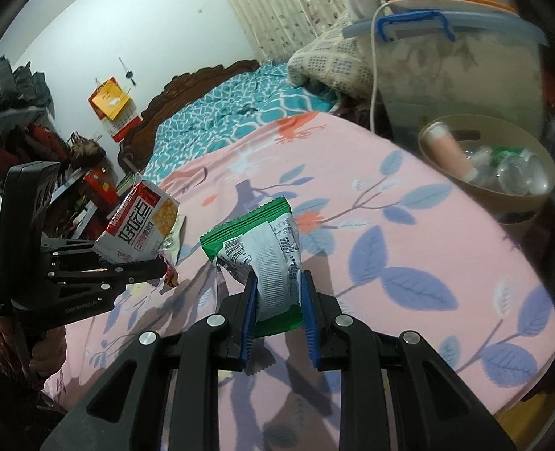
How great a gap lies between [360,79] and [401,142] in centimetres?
19.4

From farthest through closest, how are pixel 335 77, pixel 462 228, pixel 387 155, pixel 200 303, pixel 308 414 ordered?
pixel 335 77 > pixel 387 155 > pixel 200 303 > pixel 462 228 > pixel 308 414

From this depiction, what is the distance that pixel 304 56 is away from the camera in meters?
0.51

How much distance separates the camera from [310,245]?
0.18 m

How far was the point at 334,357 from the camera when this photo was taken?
0.209 ft

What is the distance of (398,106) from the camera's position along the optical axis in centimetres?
40.5

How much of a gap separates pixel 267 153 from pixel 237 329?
370mm

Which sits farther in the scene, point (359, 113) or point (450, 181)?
point (359, 113)

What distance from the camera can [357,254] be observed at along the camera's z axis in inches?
6.01

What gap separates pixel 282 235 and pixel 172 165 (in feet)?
2.90

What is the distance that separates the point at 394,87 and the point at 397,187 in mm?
361

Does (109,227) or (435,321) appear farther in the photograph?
(109,227)

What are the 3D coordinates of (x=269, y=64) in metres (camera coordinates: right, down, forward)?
(-0.083, -1.676, 1.892)

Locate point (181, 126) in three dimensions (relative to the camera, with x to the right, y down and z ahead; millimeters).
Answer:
(-825, -852, 1660)

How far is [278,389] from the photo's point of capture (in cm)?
10.4

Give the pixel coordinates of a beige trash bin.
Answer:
(489,196)

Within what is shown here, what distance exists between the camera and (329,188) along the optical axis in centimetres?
22.6

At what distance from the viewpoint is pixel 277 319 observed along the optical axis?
0.378ft
